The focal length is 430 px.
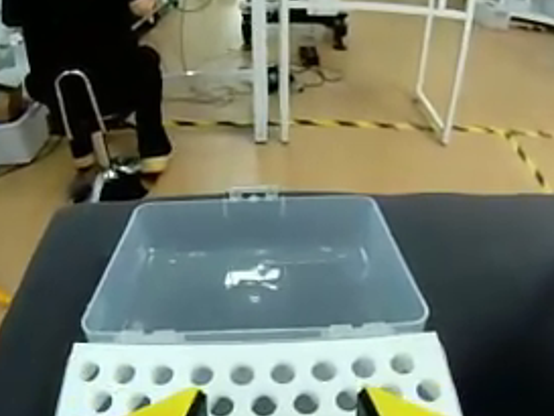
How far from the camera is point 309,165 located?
1669mm

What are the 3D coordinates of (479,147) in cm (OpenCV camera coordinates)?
(91.6, -28.4, 179.0)

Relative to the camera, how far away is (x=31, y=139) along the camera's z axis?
1.710 m

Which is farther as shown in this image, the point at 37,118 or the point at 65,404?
the point at 37,118

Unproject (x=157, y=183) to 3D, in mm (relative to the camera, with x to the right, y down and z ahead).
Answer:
(-456, -95, 1604)

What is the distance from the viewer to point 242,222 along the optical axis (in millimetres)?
236

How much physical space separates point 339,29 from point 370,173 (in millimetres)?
1531

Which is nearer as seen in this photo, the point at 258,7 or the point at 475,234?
the point at 475,234

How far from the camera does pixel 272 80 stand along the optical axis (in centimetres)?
217.9

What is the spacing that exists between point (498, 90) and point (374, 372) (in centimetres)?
264.6

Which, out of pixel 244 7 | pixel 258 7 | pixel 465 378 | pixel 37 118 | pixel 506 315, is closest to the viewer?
pixel 465 378

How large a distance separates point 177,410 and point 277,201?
0.148 m

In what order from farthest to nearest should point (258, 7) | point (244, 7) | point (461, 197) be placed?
point (244, 7) → point (258, 7) → point (461, 197)

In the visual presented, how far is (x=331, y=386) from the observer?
0.127 m

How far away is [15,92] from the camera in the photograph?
157.4 centimetres

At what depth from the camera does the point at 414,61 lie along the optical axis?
258.1cm

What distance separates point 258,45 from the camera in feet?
5.030

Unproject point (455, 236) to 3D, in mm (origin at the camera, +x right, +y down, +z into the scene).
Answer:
(120, 18, 272)

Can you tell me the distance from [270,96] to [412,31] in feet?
5.658

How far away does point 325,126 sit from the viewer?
6.230ft

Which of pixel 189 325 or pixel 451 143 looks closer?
pixel 189 325

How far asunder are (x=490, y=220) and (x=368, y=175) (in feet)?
4.445

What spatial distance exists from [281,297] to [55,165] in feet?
6.014
